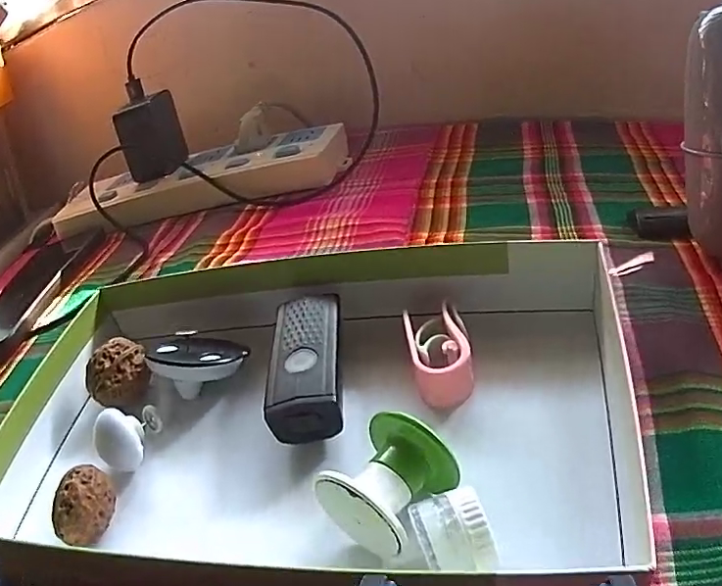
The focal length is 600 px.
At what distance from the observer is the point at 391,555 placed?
0.161 meters

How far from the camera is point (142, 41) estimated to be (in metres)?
0.526

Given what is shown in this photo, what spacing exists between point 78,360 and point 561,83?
41.1 cm

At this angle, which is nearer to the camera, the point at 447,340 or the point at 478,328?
the point at 447,340

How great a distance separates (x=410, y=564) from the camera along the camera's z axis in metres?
0.164

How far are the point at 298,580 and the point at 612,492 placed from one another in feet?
0.330

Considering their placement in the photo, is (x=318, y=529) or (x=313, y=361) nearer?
(x=318, y=529)

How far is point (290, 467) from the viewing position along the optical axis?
0.684 feet

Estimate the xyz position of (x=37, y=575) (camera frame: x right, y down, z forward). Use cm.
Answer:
(-12.1, 8.9, 17.7)

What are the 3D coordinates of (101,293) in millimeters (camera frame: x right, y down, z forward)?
(-134, -6, 292)

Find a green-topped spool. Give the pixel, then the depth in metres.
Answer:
(399, 486), 0.161 metres

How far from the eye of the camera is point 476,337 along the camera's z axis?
24.3cm

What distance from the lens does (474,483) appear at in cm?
18.4

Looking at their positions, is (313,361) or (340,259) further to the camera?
(340,259)

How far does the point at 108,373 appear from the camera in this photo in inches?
9.77

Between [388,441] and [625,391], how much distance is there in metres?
0.073

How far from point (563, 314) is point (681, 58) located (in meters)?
0.326

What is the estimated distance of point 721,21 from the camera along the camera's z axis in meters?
0.215
